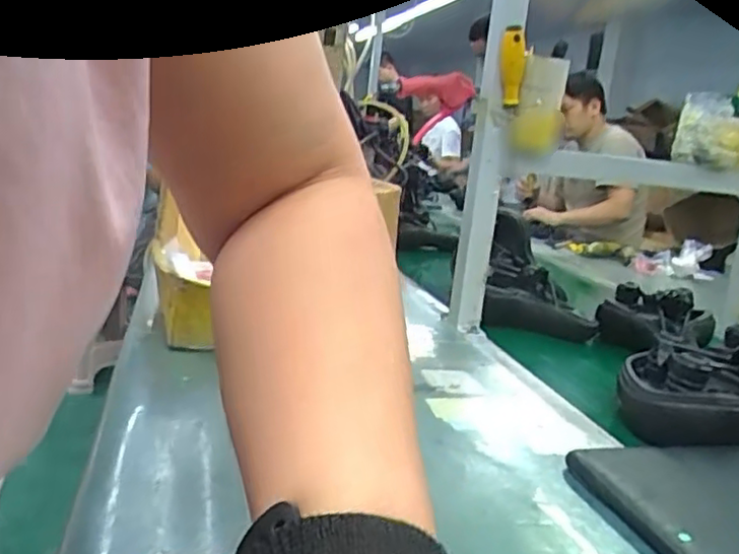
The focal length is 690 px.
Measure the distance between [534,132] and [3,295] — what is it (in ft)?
2.814

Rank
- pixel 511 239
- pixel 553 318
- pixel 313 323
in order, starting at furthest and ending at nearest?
pixel 511 239, pixel 553 318, pixel 313 323

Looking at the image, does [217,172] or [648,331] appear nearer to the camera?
[217,172]

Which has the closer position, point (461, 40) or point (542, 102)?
point (542, 102)

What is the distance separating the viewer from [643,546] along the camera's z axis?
0.564 m

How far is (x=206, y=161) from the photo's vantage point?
286mm

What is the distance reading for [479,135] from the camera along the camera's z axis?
0.981m

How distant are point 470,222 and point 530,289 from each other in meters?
0.208

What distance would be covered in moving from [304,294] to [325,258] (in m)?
0.018

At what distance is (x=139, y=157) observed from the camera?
23.4 centimetres

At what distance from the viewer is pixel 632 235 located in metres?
1.993

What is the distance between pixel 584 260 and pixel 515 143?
0.870 meters

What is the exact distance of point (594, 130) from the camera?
201.3 cm

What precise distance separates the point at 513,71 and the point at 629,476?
0.542 metres

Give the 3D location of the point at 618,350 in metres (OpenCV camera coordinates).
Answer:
(0.381, 0.113, 1.054)

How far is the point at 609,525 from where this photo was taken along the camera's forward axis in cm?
59.4

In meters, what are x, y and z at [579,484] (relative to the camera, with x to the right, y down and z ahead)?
(0.197, 0.195, 0.647)

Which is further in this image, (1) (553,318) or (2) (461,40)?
(2) (461,40)

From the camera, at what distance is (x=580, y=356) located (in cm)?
107.7

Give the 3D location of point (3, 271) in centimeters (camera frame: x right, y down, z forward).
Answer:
(-10.0, -0.2, 18.8)

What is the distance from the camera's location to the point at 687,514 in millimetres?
613

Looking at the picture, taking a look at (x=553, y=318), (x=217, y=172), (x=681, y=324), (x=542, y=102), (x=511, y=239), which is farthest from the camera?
(x=511, y=239)

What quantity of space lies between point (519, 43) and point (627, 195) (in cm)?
118.2
